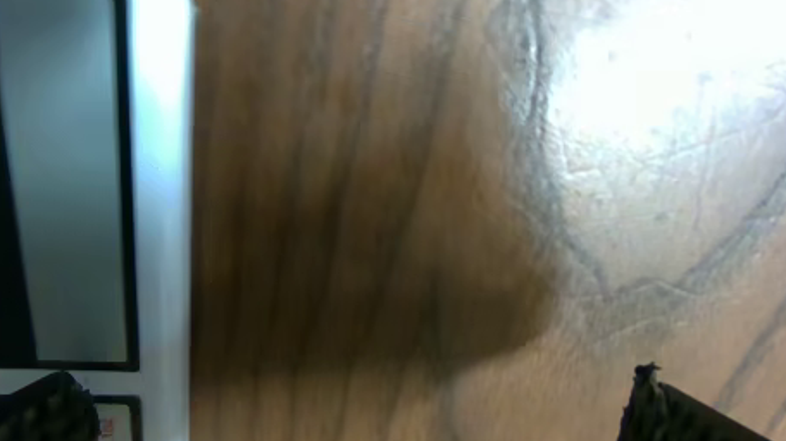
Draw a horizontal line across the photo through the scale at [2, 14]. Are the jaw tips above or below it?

below

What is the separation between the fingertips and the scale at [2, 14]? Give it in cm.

7.9 cm

